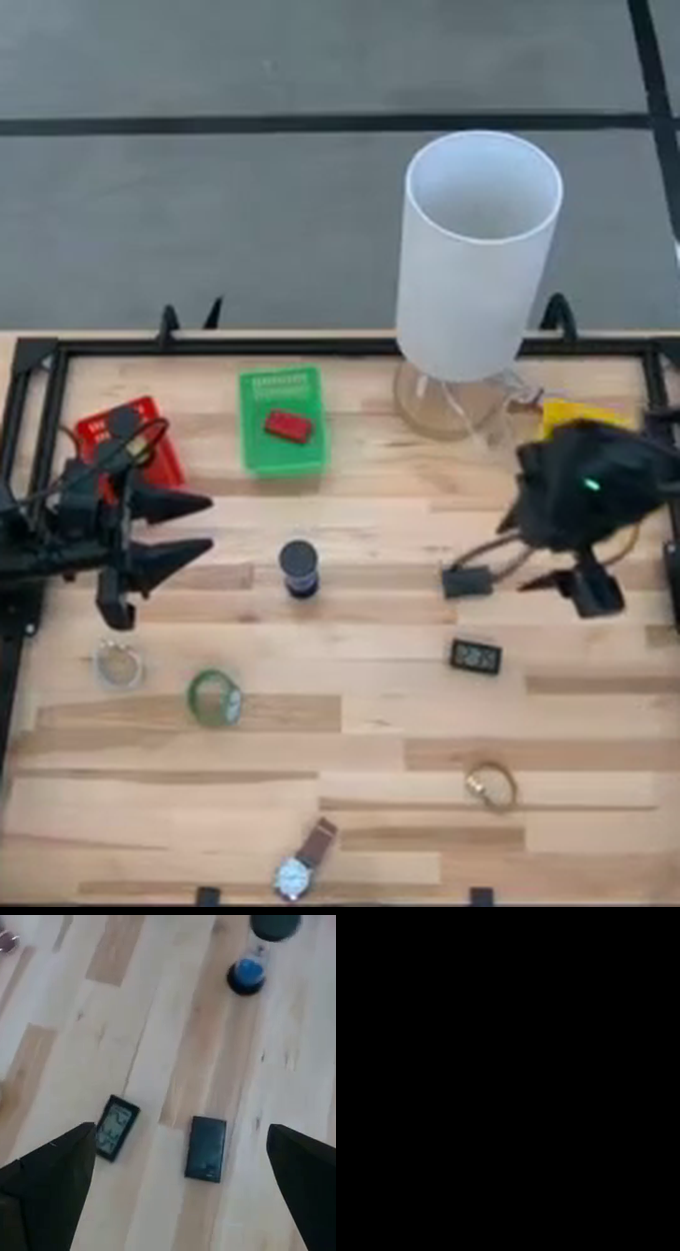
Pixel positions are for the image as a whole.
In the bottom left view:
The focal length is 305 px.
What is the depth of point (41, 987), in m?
0.366
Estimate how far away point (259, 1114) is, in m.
0.328
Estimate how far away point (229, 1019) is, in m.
0.356
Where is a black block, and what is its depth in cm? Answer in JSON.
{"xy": [207, 1149], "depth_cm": 30.3}
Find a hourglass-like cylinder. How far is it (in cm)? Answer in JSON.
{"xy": [252, 962], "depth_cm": 34.5}
